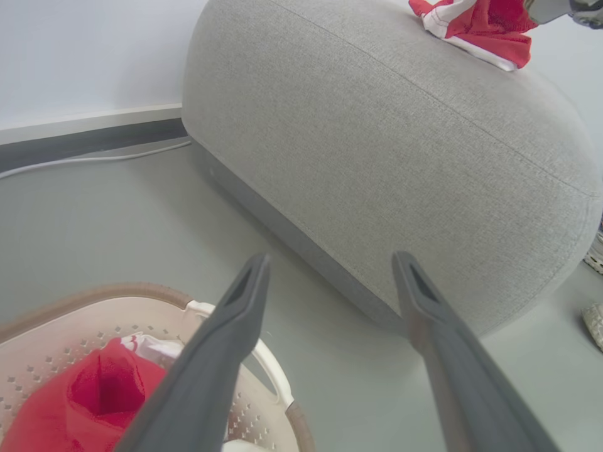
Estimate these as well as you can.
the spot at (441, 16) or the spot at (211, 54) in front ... the spot at (441, 16)
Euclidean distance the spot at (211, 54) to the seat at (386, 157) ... 28.0 cm
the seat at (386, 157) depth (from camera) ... 31.0 cm
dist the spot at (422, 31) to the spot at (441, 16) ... 2.5 cm
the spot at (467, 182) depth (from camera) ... 27.2 cm
